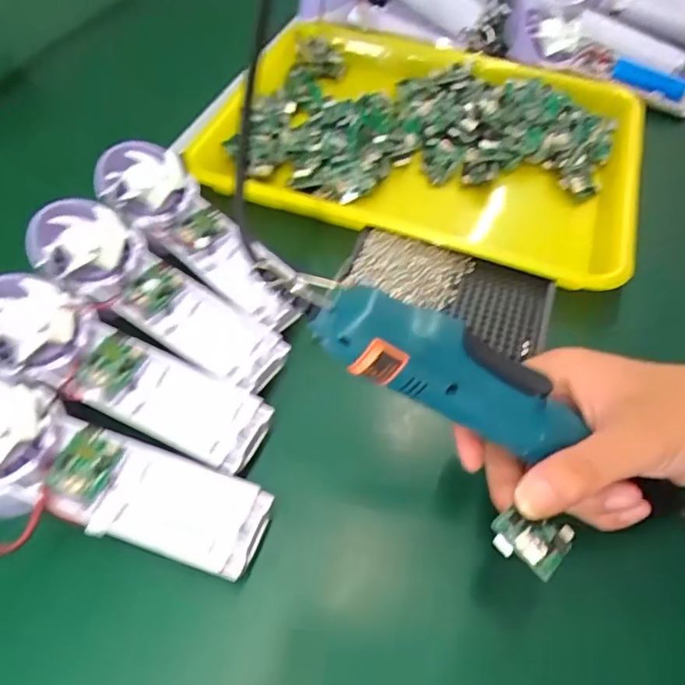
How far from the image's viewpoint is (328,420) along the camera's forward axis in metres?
0.422

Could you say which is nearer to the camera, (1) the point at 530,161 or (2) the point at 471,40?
(1) the point at 530,161

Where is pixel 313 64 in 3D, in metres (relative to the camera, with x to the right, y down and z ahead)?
(-0.027, -0.261, 0.517)

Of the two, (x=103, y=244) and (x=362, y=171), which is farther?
(x=362, y=171)

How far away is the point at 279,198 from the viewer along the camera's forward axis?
399 millimetres

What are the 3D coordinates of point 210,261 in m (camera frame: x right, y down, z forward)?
(-0.084, -0.051, 0.350)

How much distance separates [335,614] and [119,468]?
0.890ft

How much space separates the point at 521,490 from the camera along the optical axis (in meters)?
0.238

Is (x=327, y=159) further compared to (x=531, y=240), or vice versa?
(x=327, y=159)

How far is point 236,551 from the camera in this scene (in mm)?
261

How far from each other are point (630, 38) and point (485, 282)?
341mm

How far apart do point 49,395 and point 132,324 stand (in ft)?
0.196

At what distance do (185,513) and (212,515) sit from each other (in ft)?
0.044

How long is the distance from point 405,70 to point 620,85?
0.209 m

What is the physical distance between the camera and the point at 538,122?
46.6cm

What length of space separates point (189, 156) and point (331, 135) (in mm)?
116

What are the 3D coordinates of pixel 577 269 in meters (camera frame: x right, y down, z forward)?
(0.156, -0.048, 0.366)

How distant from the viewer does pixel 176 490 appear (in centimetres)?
27.5

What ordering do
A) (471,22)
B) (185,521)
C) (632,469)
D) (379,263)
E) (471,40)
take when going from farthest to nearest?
(471,22) > (471,40) > (379,263) > (185,521) > (632,469)

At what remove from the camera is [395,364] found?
230 mm

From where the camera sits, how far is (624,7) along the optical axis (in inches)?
22.33

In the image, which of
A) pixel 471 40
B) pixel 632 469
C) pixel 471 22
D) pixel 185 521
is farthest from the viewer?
pixel 471 22

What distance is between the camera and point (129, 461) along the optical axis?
0.923 feet
